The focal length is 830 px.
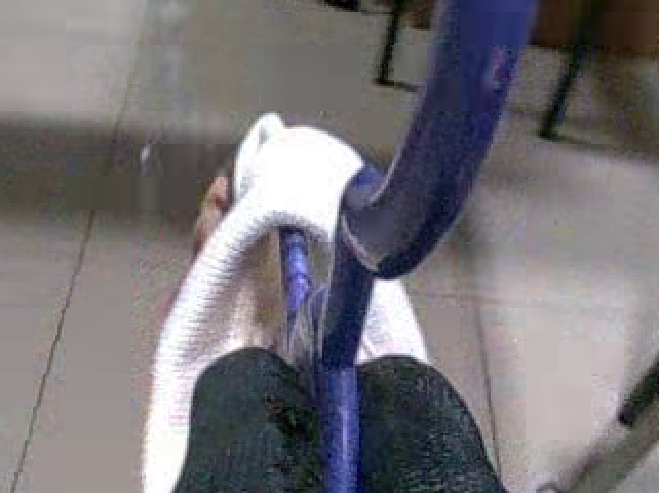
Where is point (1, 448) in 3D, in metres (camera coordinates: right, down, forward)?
(-0.362, 0.222, 0.870)

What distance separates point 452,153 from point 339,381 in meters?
0.032

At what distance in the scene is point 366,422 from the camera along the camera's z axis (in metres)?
0.078

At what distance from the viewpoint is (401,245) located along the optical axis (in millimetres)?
62

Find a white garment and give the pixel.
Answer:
(263,259)

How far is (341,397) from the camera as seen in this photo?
0.080 m

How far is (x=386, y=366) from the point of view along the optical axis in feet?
0.276

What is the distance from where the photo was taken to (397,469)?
0.069 meters

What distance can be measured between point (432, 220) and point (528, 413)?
38.56 inches

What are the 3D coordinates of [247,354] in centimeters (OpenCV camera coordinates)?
(-0.8, 1.1, 8.3)

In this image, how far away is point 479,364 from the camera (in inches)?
40.75

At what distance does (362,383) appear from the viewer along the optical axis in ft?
0.274

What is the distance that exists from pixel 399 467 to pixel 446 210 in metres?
0.023

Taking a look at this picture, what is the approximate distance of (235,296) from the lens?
0.405 ft
